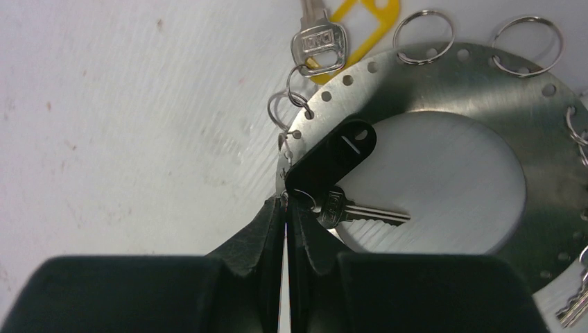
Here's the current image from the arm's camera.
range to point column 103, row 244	22.7 centimetres
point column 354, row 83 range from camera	13.7 centimetres
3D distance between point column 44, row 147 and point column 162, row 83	11.8 centimetres
